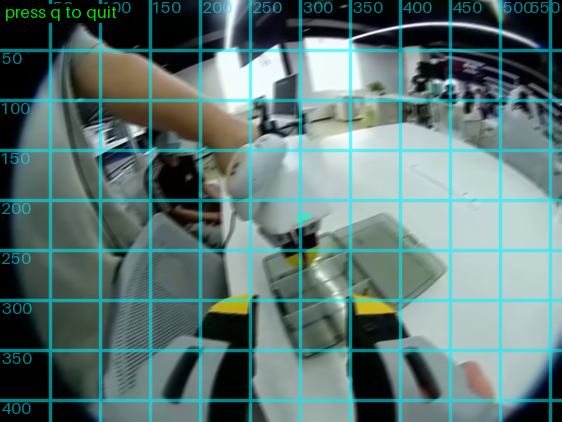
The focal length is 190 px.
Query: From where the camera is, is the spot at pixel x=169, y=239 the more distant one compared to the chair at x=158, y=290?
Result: Yes
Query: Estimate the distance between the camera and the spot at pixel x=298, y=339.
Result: About 20.7 cm.
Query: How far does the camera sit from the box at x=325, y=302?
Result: Looks like 20.1 cm.
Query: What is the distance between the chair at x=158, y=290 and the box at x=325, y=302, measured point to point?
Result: Just about 24.0 cm.
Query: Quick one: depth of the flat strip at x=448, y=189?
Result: It's 37.9 cm away.
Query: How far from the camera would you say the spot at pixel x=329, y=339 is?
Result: Depth: 19.9 cm.
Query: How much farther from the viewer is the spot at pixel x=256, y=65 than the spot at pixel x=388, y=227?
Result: It's 298.2 cm deeper.
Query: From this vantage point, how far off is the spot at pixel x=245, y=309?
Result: Roughly 8.9 cm from the viewpoint.
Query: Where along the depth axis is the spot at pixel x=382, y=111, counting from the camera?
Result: Estimated at 334.5 cm.
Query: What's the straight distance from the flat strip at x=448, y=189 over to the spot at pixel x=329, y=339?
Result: It comes to 47.8 cm.
